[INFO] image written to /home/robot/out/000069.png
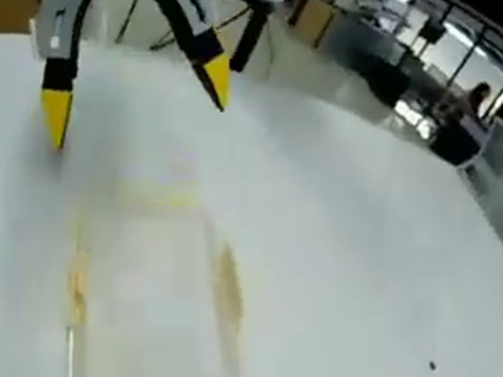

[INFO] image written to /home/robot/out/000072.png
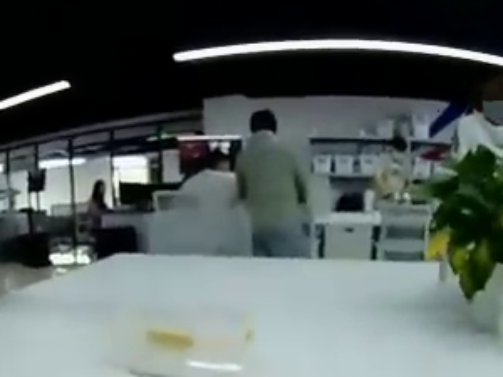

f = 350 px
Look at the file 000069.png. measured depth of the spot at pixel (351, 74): 4.694 meters
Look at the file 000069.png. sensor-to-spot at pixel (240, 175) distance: 0.368 meters
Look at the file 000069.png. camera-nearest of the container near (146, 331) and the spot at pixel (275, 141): the container near (146, 331)
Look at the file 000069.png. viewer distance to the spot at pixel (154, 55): 0.514 meters
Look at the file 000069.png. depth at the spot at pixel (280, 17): 5.428 meters
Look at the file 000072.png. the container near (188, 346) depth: 0.382 meters
